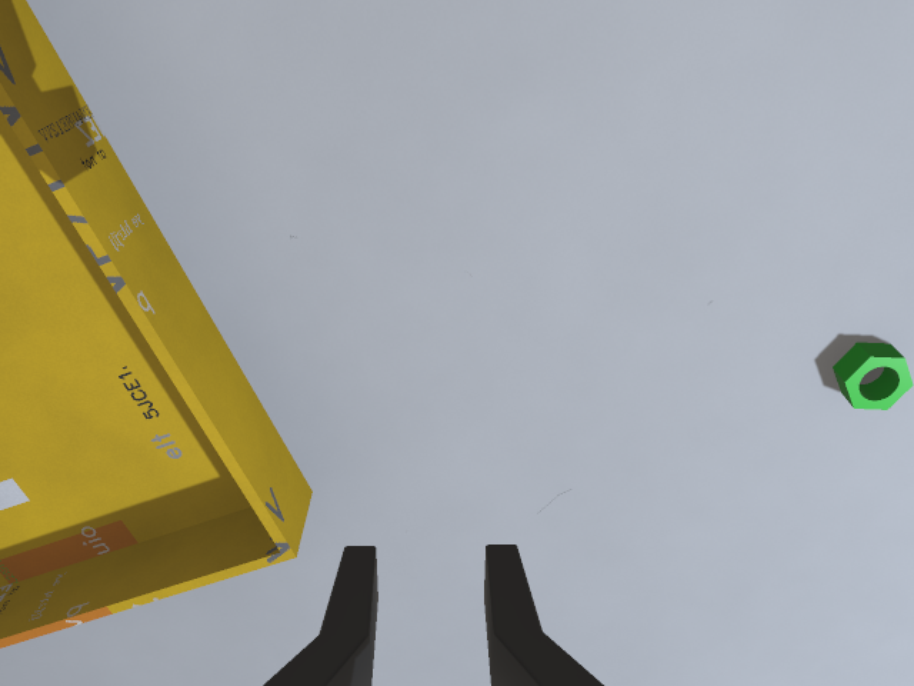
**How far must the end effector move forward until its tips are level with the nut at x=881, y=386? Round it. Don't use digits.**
five inches

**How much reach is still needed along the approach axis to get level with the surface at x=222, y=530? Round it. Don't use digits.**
five inches

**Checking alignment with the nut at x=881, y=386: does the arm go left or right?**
right

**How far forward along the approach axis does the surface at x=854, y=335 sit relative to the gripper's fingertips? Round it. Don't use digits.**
five inches

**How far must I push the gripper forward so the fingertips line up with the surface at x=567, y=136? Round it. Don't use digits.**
five inches

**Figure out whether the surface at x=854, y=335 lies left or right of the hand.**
right

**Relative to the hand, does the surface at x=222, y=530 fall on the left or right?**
left

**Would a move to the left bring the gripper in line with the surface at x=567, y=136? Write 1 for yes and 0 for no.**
0

